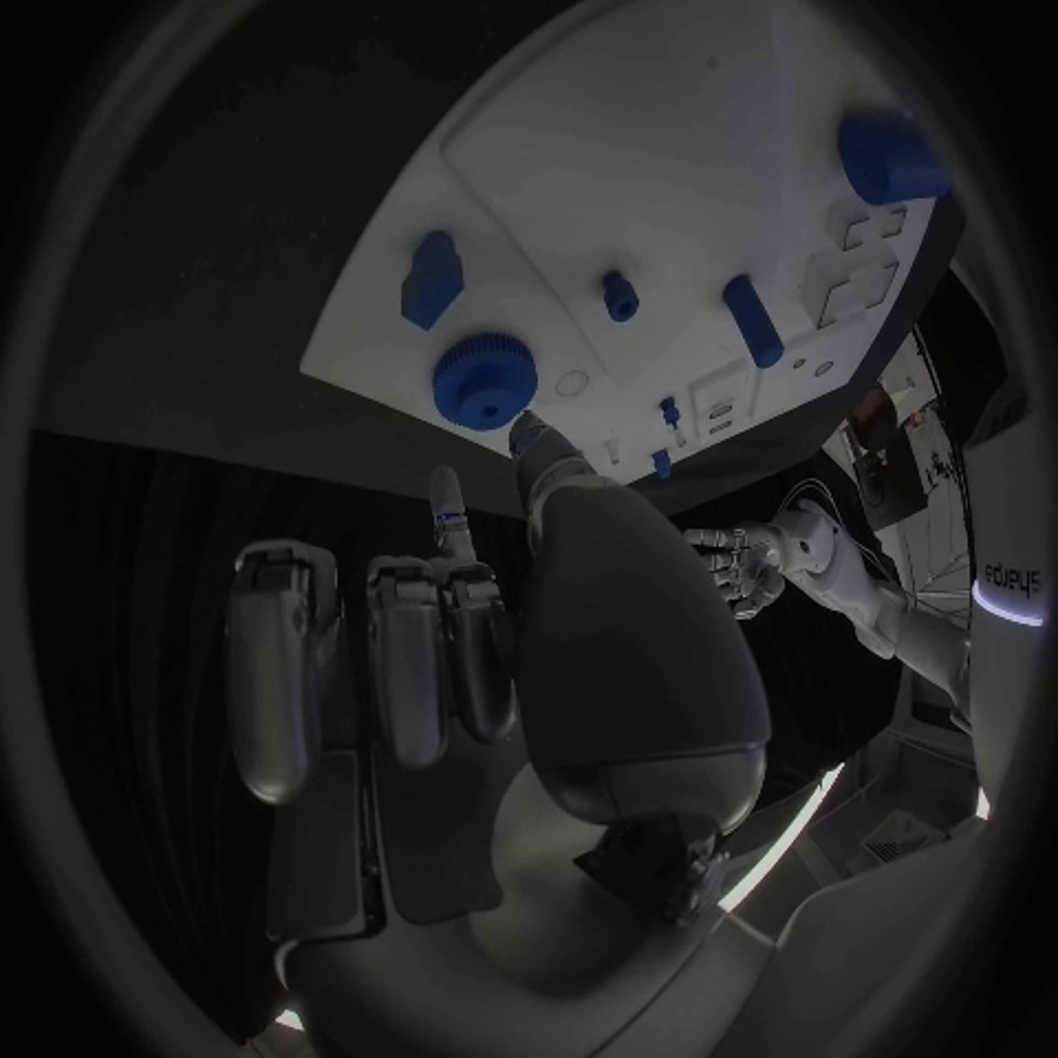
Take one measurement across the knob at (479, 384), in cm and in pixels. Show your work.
Physical span ≈ 5.7 cm
Endpoints: (445, 419), (522, 342)
Span in the image = sqrt((522 - 445)^2 + (419 - 342)^2) = 109 px
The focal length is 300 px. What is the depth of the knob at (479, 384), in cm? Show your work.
Distance = focal length * physical span / span in the image = 300 * 5.7 / 109 = 15.7 cm
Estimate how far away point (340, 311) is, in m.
0.11
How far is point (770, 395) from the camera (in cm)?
23.0
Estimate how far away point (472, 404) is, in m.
0.15
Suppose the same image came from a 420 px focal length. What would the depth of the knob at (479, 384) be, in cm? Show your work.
Distance = focal length * physical span / span in the image = 420 * 5.7 / 109 = 22.0 cm
